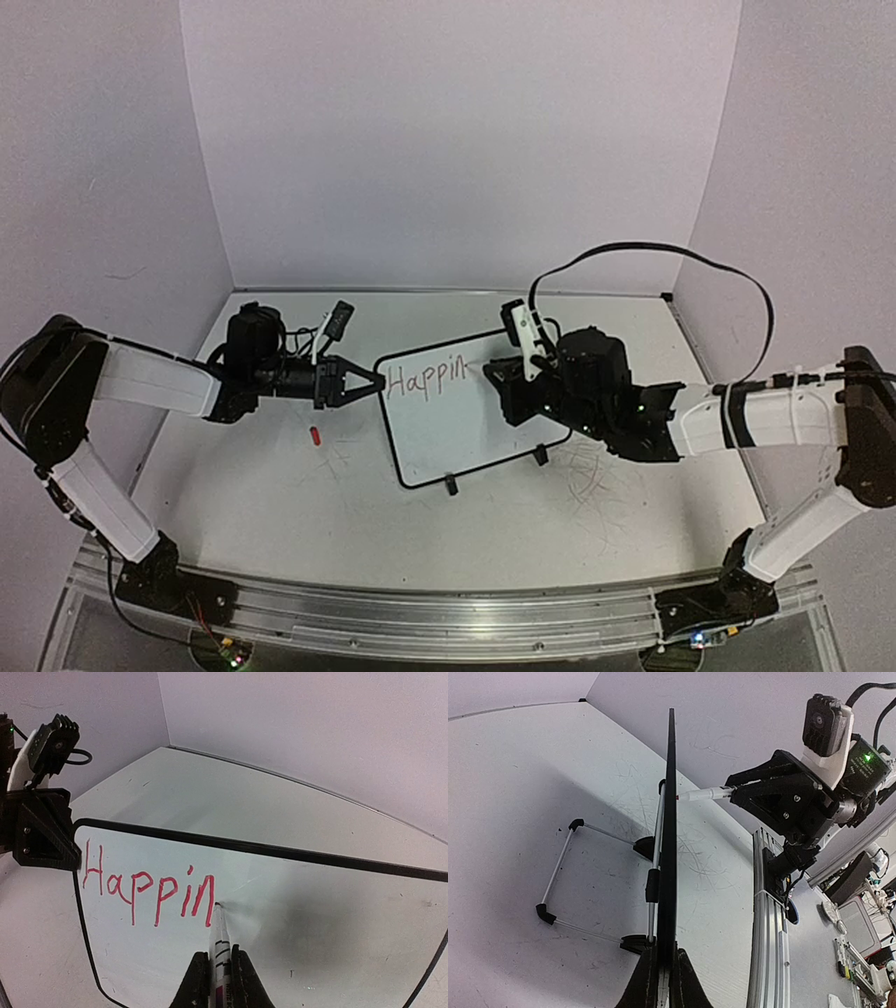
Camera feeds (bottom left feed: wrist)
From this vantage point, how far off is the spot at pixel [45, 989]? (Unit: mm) Roughly 235mm
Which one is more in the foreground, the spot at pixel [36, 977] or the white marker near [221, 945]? The white marker near [221, 945]
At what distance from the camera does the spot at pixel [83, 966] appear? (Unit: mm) Roughly 267mm
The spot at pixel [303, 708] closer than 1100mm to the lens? Yes
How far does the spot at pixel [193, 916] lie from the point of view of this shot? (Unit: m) Roughly 0.153m
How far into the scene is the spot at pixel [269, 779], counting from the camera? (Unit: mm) Roughly 553mm
